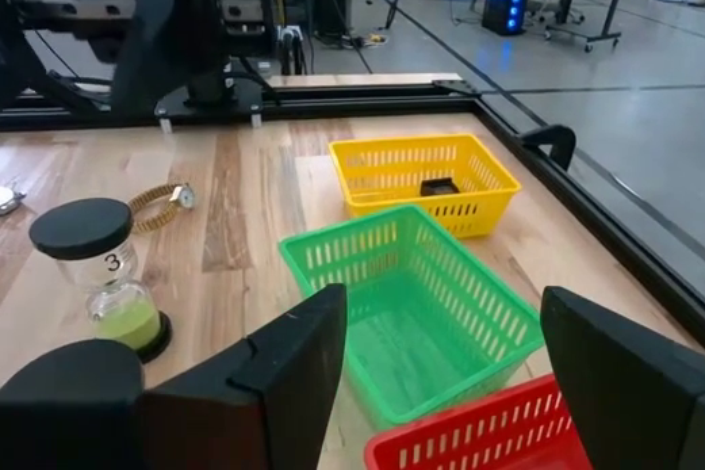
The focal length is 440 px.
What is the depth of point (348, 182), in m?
0.442
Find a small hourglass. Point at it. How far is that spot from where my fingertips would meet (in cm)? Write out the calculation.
Where the fingertips would meet: at (445, 303), depth ~ 10.9 cm
Small hourglass: at (80, 233), depth ~ 22.7 cm
Forward = object depth - fingertip depth = 22.7 - 10.9 = 11.8 cm
Right of the fingertips ~ -17.8 cm
Down from the fingertips ~ -1.6 cm
Straight-line distance = sqrt(forward**2 + right**2 + down**2) = sqrt(11.8**2 + (-17.8)**2 + (-1.6)**2) = 21.4 cm
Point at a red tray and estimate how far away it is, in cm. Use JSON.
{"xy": [506, 431], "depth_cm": 22.9}
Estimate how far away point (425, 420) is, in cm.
20.4
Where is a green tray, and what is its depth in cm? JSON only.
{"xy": [444, 333], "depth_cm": 31.8}
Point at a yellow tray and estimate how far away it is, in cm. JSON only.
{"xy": [383, 165], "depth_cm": 44.6}
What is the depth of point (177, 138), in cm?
52.6
